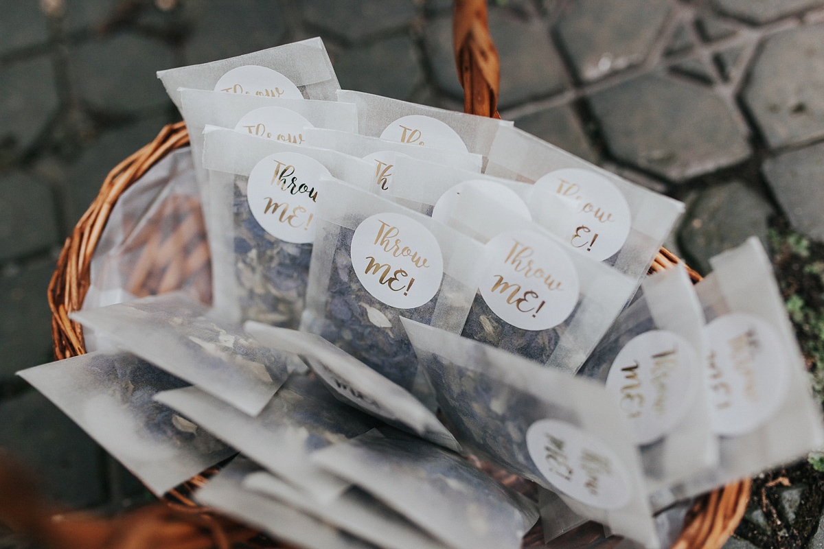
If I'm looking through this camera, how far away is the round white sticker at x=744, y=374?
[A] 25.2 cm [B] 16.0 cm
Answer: A
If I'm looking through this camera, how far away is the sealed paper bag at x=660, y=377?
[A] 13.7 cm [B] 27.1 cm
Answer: B
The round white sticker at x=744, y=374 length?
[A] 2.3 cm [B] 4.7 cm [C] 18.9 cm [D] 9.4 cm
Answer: B
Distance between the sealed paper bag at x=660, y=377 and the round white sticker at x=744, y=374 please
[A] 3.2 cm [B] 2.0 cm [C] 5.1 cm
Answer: A
